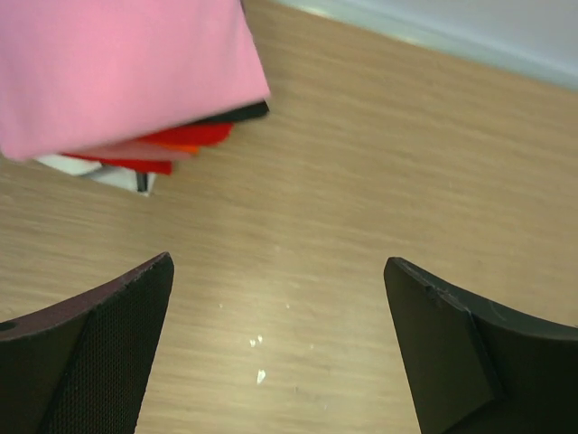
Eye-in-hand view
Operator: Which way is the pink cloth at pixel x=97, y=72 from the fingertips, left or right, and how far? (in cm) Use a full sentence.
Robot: The side-to-side move that centers the gripper on the pink cloth at pixel x=97, y=72 is 14.6 centimetres left.
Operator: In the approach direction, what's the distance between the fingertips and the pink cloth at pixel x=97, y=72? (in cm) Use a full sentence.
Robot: The gripper's remaining advance to be level with the pink cloth at pixel x=97, y=72 is 18.4 centimetres.
